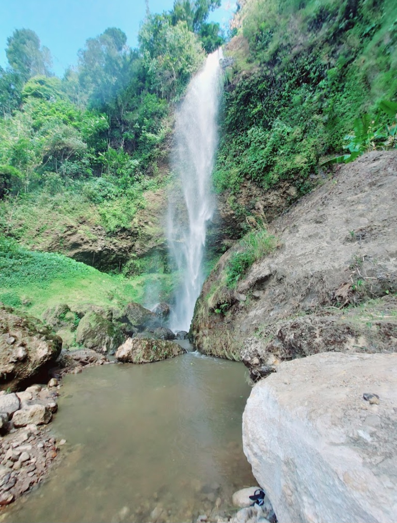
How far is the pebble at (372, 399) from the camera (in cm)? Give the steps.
Endpoints: (363, 398), (379, 399)
Actual span ≈ 8.5 cm
Apparent span = √((379 - 363)² + (399 - 398)²) = 16 px
Focal length ≈ 240 px
Distance = focal length · actual span / apparent span = 240 · 8.5 / 16 = 127.5 cm
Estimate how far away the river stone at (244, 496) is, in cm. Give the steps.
Endpoints: (233, 505), (259, 487)
Actual span ≈ 25.3 cm
Apparent span = √((259 - 233)² + (505 - 487)²) = 32 px
Distance = focal length · actual span / apparent span = 240 · 25.3 / 32 = 189.8 cm
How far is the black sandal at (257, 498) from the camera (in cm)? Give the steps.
Endpoints: (259, 488), (259, 506)
Actual span ≈ 13.5 cm
Apparent span = 506 - 488 = 18 px
Distance = focal length · actual span / apparent span = 240 · 13.5 / 18 = 180.0 cm
